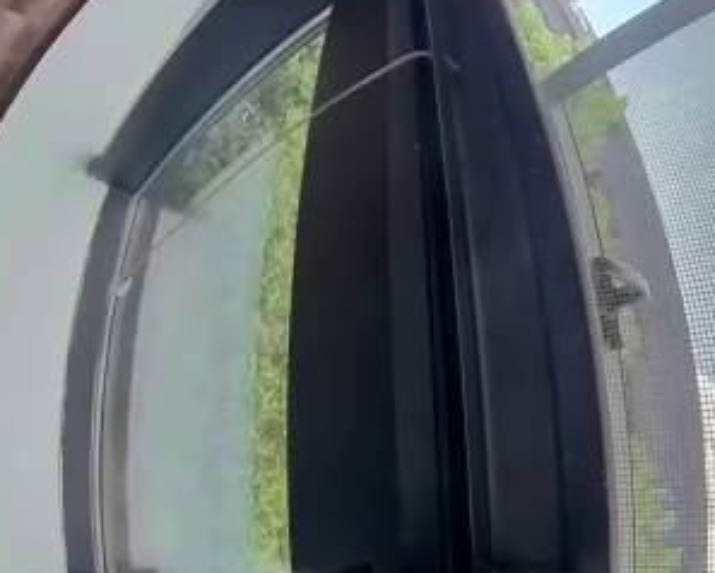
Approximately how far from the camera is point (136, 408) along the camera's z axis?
62.7cm

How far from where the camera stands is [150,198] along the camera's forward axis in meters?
0.849

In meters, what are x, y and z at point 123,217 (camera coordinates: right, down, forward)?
(-0.553, -0.182, 0.848)

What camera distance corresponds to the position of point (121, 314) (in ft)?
2.492

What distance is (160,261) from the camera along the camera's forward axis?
0.731 metres

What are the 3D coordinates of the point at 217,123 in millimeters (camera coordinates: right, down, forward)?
(-262, -307, 687)

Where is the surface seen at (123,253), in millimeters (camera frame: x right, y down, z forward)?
(-535, -95, 817)

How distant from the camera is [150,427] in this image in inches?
22.58

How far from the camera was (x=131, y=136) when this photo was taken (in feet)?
2.345

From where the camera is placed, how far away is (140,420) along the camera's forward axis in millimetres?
603

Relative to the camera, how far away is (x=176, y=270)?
66.1 centimetres

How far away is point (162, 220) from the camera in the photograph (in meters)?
0.790
